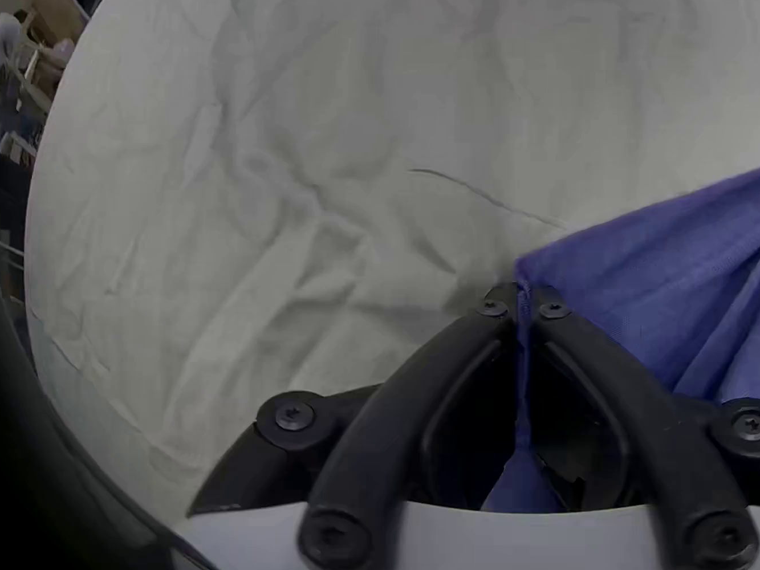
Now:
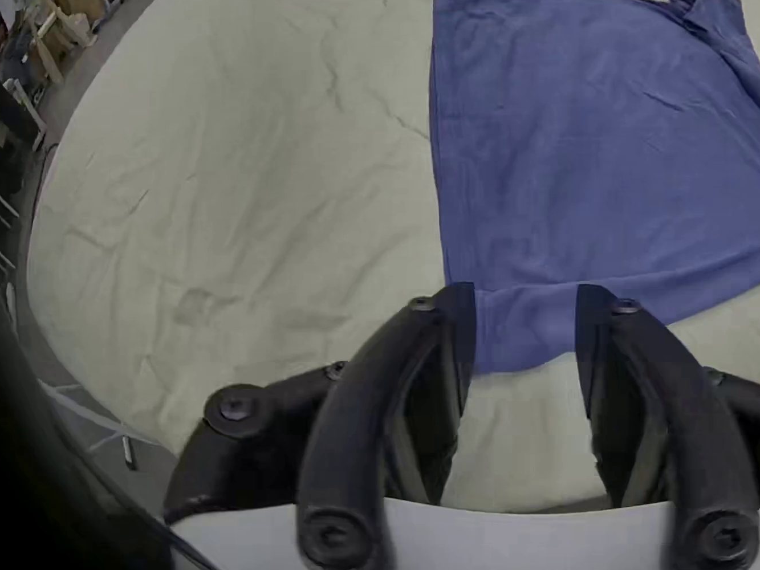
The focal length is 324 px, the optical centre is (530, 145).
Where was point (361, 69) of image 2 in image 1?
[258, 84]
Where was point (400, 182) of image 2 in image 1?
[324, 321]
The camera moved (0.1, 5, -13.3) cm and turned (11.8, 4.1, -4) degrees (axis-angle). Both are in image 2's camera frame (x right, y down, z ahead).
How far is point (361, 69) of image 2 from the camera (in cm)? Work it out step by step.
Match in image 1: (258, 84)
Lens distortion: too large to triangulate
Depth ~ 25.2 cm
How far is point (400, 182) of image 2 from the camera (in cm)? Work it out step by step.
Match in image 1: (324, 321)
Lens distortion: too large to triangulate
Depth ~ 20.3 cm
